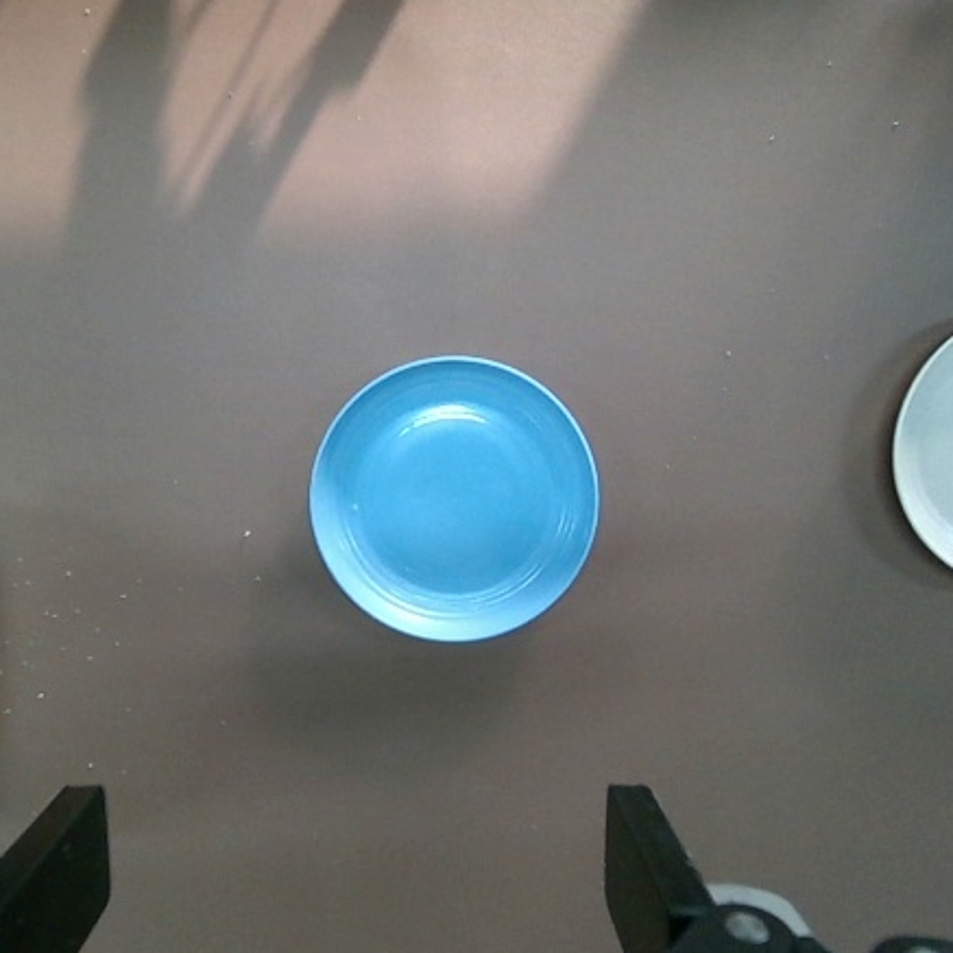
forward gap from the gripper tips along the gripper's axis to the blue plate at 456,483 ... 43.9cm
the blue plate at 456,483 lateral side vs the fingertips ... Right
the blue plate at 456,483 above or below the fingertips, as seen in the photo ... Above
